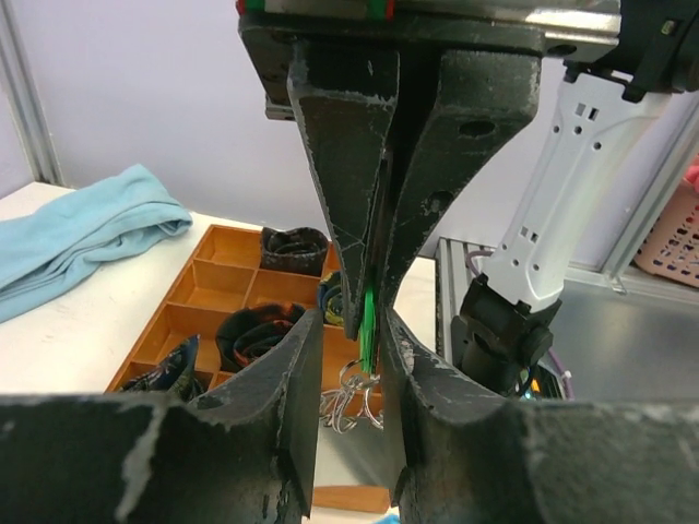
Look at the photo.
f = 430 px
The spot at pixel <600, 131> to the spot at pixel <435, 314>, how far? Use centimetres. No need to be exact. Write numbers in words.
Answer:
Thirty-five centimetres.
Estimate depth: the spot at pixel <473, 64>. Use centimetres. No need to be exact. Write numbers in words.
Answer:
Eight centimetres.
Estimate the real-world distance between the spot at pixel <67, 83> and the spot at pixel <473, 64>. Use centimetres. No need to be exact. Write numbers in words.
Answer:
Eighty-two centimetres.
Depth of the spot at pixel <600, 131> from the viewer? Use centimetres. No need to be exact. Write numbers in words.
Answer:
Thirty centimetres.
